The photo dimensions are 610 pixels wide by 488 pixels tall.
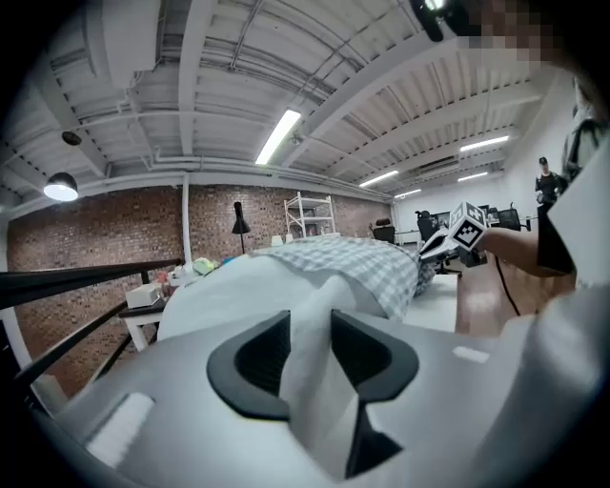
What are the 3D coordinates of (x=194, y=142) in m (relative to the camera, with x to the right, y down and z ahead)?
(-2.033, -1.749, 1.875)

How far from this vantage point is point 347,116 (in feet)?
6.687

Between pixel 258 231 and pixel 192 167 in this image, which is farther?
pixel 258 231

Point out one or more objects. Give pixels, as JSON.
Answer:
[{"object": "checked cloth", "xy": [373, 267]}]

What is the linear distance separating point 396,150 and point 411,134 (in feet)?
3.338

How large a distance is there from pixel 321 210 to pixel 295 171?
1405 millimetres

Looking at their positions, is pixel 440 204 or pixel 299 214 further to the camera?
pixel 440 204

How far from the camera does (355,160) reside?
3.223 metres

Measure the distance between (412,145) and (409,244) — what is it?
3.871 m

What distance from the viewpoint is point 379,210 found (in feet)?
20.003

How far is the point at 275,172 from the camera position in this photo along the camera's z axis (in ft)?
9.864

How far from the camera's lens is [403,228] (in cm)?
534.6

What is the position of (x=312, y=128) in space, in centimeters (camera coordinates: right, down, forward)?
(4.7, -181.0, 198.3)

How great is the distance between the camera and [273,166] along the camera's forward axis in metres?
2.775

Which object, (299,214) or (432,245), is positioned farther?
(299,214)

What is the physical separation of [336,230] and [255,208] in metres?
2.471

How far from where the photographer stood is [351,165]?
335.9 centimetres

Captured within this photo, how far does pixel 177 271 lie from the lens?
23.04 inches
